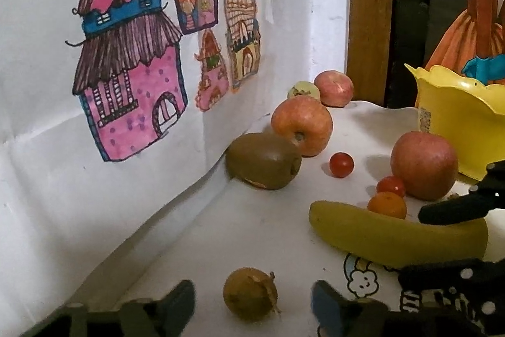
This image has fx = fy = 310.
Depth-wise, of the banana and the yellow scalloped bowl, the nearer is the banana.
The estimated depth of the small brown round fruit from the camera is 0.155 metres.
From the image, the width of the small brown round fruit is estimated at 0.028 metres.
